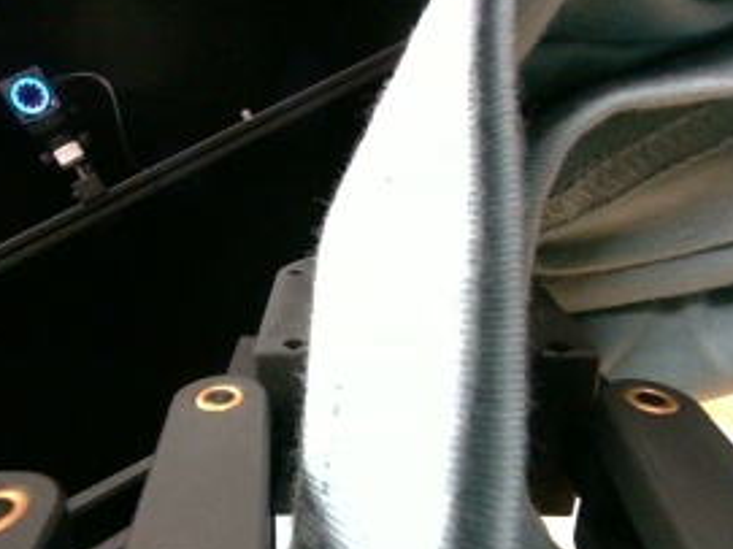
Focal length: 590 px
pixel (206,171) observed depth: 1.041 m
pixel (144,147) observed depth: 1.009 m
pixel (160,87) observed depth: 0.998 m
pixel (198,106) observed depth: 1.029 m
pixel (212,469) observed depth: 0.060 m
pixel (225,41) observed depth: 1.022 m
